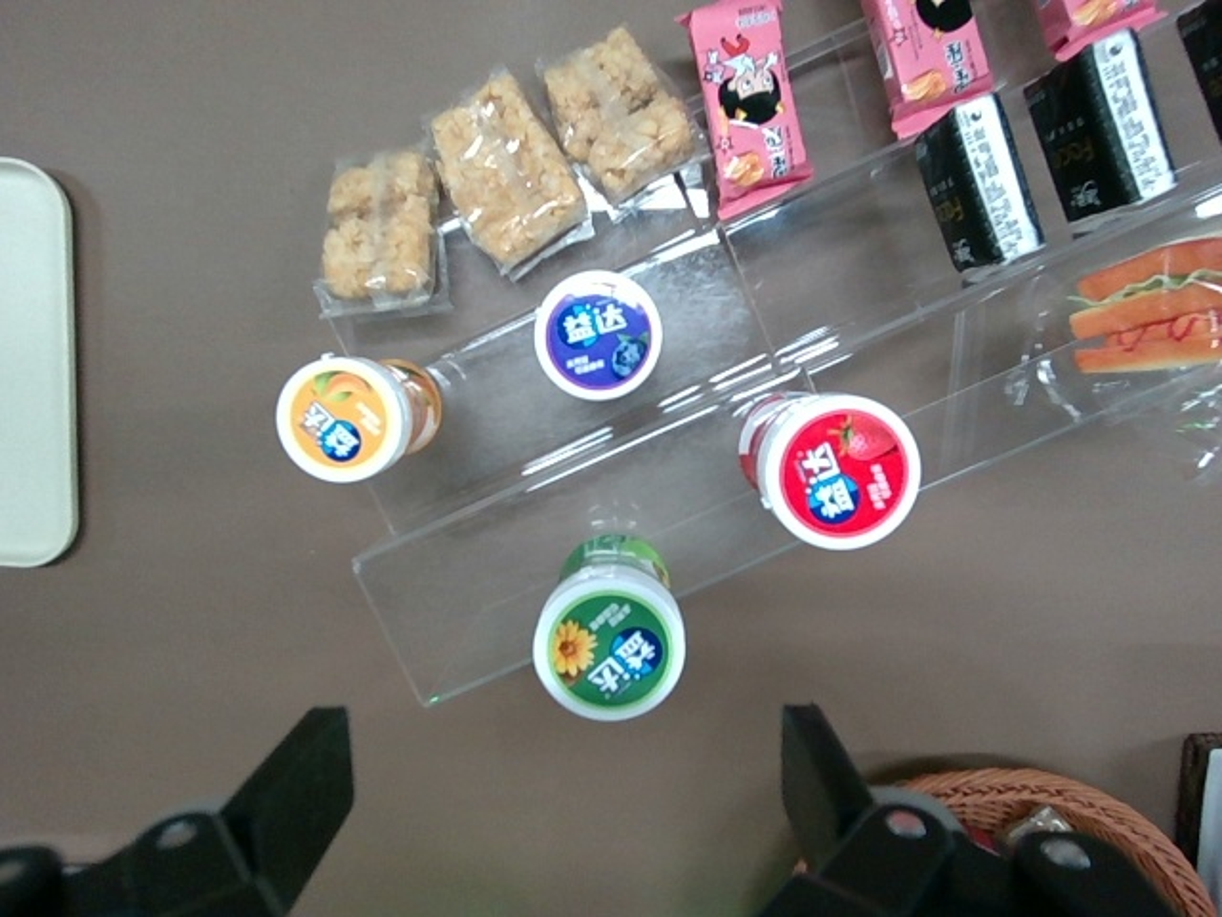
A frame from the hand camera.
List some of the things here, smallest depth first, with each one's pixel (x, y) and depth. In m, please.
1. red-labeled white jar: [839, 470]; 0.257 m
2. green-labeled white jar: [610, 646]; 0.266 m
3. packaged sandwich: [1159, 308]; 0.295 m
4. blue-labeled white jar: [598, 335]; 0.315 m
5. black snack packet: [1095, 117]; 0.333 m
6. black snack packet: [970, 169]; 0.333 m
7. pink snack packet: [930, 54]; 0.401 m
8. pink snack packet: [755, 132]; 0.406 m
9. brown wicker basket: [993, 799]; 0.456 m
10. white plastic tray: [39, 478]; 0.494 m

